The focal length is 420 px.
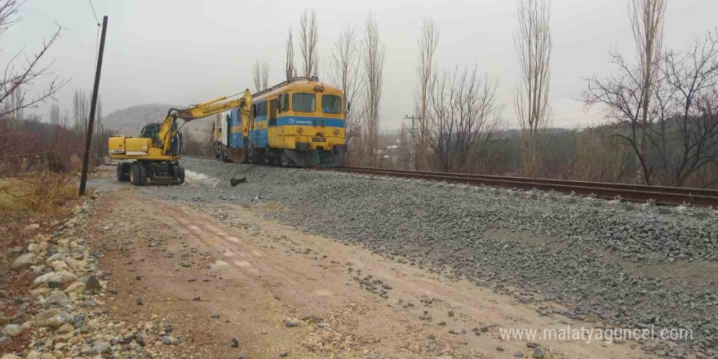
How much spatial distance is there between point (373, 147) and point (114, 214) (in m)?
22.0

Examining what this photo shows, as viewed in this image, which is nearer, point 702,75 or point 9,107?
point 9,107

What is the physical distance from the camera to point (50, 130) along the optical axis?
752 inches

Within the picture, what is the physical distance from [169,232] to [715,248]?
26.7 feet

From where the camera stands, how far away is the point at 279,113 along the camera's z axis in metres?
17.0

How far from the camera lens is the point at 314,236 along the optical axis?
8.41 metres

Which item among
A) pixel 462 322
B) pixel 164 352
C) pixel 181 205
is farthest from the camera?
pixel 181 205

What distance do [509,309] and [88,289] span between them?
182 inches

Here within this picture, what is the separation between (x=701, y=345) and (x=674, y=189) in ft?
18.9

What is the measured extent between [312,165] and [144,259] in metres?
11.8

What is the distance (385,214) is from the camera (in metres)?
9.05

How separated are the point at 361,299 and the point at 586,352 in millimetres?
2332

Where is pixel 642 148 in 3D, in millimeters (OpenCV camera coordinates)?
(9847, -1063, 14594)

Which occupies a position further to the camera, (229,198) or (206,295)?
(229,198)

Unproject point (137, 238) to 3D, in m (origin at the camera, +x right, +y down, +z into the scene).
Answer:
(-3.82, 1.02, 7.25)

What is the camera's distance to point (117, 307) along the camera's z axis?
4.25m

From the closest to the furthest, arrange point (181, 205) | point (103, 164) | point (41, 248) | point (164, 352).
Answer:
point (164, 352) → point (41, 248) → point (181, 205) → point (103, 164)

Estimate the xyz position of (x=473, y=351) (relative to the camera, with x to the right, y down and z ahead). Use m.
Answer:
(1.01, 1.51, 3.69)

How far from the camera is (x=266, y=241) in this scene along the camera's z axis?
7664 millimetres

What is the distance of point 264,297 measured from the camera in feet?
15.8

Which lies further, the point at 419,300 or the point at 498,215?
the point at 498,215

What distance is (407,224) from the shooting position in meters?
8.22

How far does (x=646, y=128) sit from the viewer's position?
1473 centimetres
